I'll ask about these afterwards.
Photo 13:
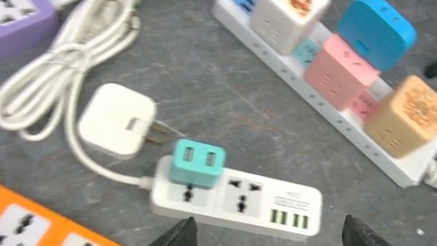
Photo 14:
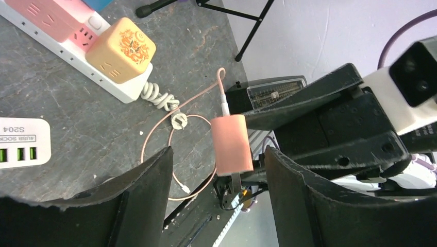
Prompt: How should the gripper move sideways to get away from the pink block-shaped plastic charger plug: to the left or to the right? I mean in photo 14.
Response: right

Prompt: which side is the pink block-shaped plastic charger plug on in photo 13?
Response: right

